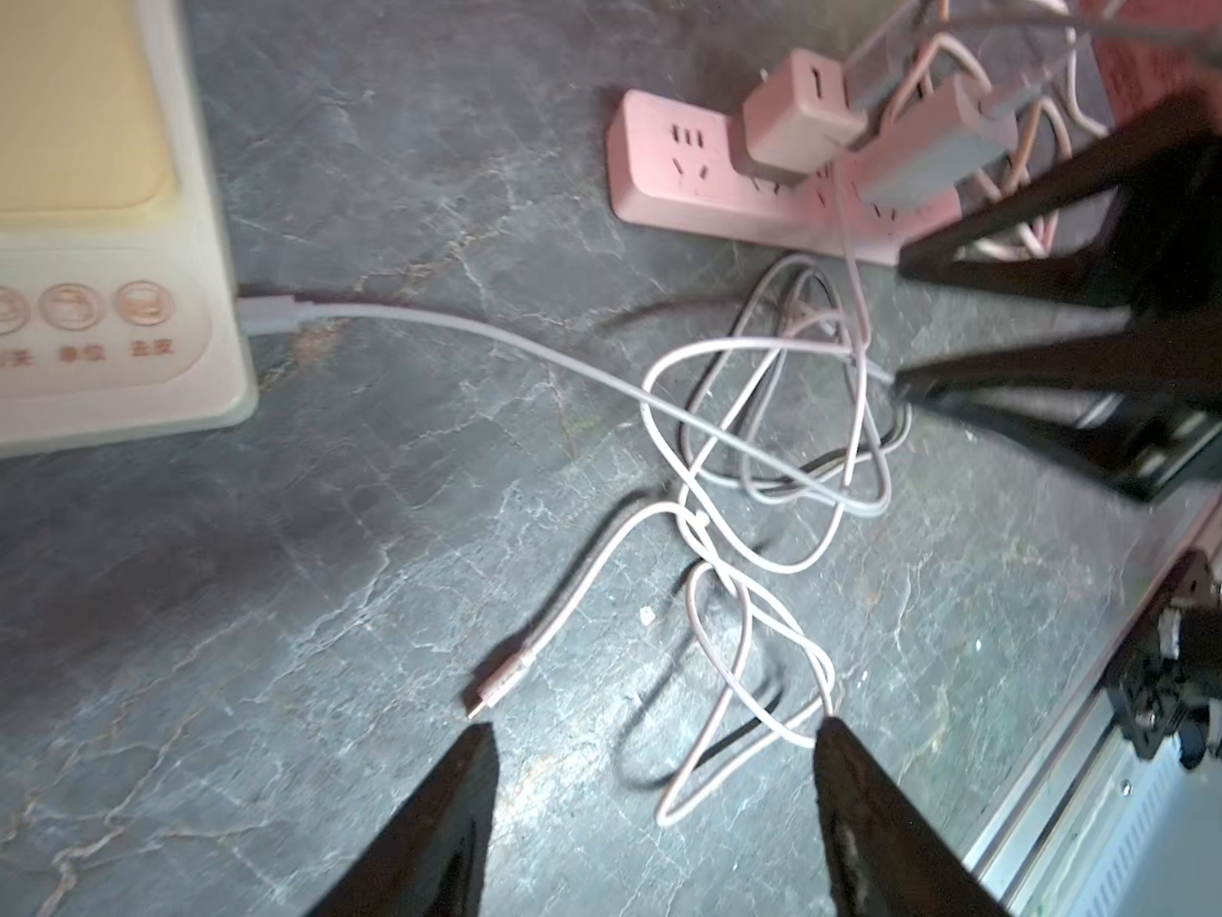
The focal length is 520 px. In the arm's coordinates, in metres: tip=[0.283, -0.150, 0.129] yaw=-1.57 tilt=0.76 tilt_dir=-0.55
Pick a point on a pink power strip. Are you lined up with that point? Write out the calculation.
Pink power strip: at (677, 186)
Spot straight below the gripper: (517, 640)
Offset right in the picture ≈ 0.054 m
Offset up in the picture ≈ 0.179 m
Picture right, in the arm's axes = (cos(yaw), sin(yaw)) = (cos(-1.57), sin(-1.57)) = (0.001, -1.000)
Picture up, in the arm's axes = (-sin(yaw), cos(yaw)) = (1.000, 0.001)
Move = offset right × picture right + offset up × picture up = 0.054 × (0.001, -1.000) + 0.179 × (1.000, 0.001) = (0.179, -0.054) m
New position = tip + move = (0.283, -0.150) + (0.179, -0.054) = (0.462, -0.204) m
Distance to move = √(0.179² + (-0.054)²) = 0.187 m
Lined up (within 0.02 m)? 0.187 ≥ 0.02, so no
